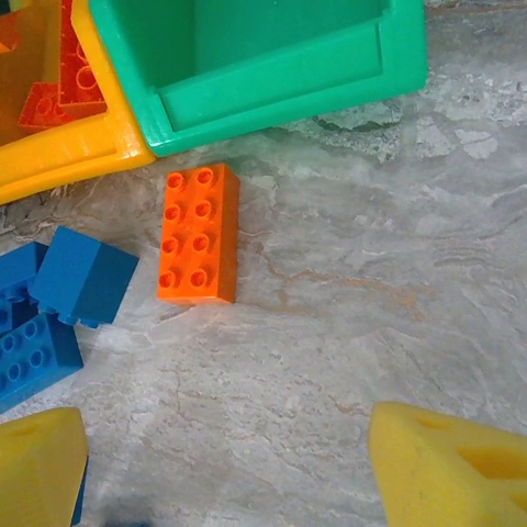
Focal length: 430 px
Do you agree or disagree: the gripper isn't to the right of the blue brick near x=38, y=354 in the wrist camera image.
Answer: Disagree.
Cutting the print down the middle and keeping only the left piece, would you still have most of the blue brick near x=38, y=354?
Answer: Yes.
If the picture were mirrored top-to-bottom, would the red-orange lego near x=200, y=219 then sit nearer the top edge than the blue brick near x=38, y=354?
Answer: No.
